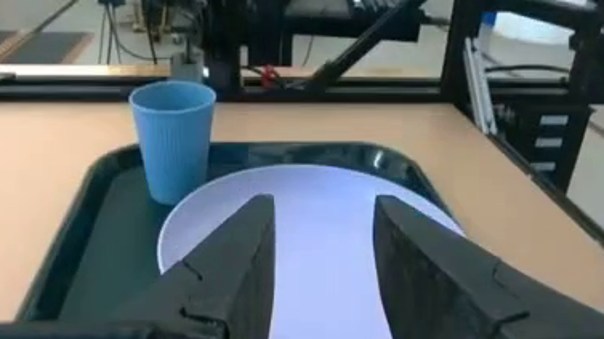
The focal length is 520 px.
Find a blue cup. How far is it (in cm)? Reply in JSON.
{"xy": [165, 119], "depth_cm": 52.1}
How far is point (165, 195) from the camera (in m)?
0.571
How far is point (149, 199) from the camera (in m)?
0.578
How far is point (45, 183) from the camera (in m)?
0.594
